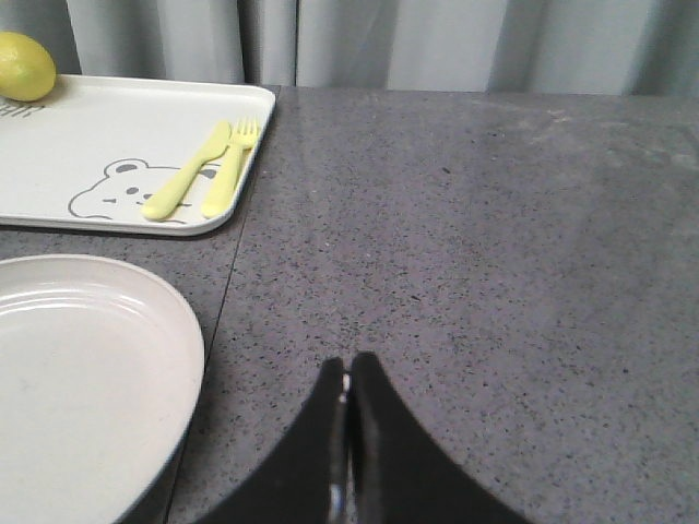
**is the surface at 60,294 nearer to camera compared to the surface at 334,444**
No

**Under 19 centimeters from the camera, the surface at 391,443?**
Yes

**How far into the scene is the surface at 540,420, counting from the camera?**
28.1 centimeters

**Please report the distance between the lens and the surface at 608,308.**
35.1 centimeters

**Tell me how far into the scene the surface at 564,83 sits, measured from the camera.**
65.3 centimeters

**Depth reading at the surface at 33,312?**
32.1 centimeters

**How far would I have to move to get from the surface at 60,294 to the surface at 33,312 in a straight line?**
1.8 centimeters

